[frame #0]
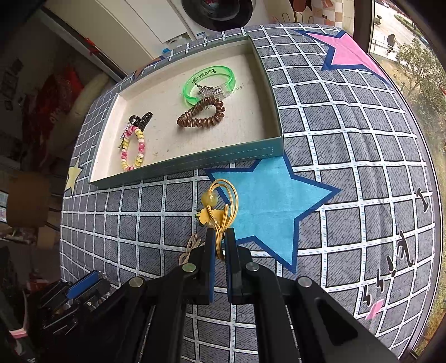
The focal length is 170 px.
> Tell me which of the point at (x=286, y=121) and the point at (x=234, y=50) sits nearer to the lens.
Of the point at (x=234, y=50) and the point at (x=286, y=121), the one nearer the lens is the point at (x=286, y=121).
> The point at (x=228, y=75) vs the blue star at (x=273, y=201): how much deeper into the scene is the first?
Compared with the blue star at (x=273, y=201), the point at (x=228, y=75) is farther from the lens by 5.7 centimetres.
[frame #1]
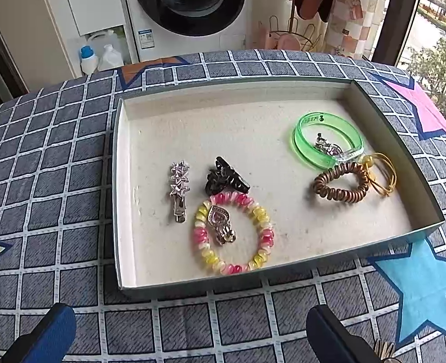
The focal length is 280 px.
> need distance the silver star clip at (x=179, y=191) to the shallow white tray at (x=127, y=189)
Between the silver star clip at (x=179, y=191) and the shallow white tray at (x=127, y=189), the distance is 5.0 centimetres.
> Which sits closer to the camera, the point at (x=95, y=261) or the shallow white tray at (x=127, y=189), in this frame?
Of the point at (x=95, y=261) and the shallow white tray at (x=127, y=189), the lower depth value goes to the point at (x=95, y=261).
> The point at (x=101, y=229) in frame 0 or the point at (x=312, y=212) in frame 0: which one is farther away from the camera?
Checking the point at (x=101, y=229) in frame 0 against the point at (x=312, y=212) in frame 0, the farther from the camera turns out to be the point at (x=101, y=229) in frame 0.
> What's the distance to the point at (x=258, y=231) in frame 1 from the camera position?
The depth of the point at (x=258, y=231) in frame 1 is 21.9 centimetres.
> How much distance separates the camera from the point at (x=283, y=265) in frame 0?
From where the picture was taken, the point at (x=283, y=265) in frame 0 is about 13.6 centimetres away.
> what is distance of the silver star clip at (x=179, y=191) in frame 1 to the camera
The distance from the camera to the silver star clip at (x=179, y=191) in frame 1 comes out to 23.2 centimetres.
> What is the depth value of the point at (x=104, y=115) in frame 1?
The point at (x=104, y=115) in frame 1 appears at a camera distance of 31.1 centimetres.
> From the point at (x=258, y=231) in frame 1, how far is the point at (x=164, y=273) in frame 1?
The distance separating the point at (x=258, y=231) in frame 1 and the point at (x=164, y=273) in frame 1 is roughly 8.2 centimetres.
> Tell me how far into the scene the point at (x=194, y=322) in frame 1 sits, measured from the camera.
The distance between the lens and the point at (x=194, y=322) in frame 1 is 17.9 centimetres.
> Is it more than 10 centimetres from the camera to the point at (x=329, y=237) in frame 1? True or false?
True
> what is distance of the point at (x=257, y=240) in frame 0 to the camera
The point at (x=257, y=240) in frame 0 has a depth from the camera of 15.1 centimetres.
